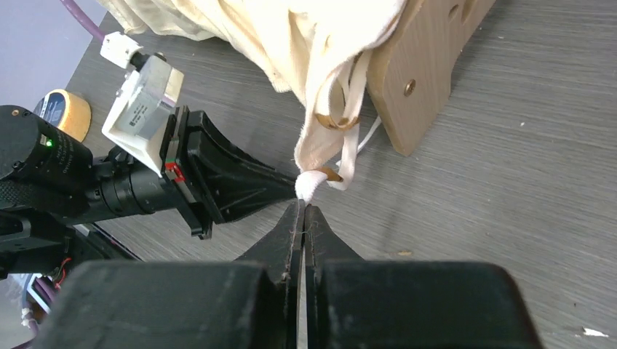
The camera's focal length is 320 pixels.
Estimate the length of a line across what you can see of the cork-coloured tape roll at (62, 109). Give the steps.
Real span ≈ 9.2 cm
Edge pixels: (44, 97), (89, 125)
Apparent span = √((89 - 44)² + (125 - 97)²) = 53 px
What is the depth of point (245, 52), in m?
0.249
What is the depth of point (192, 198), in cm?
25.3
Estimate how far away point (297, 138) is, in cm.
35.6
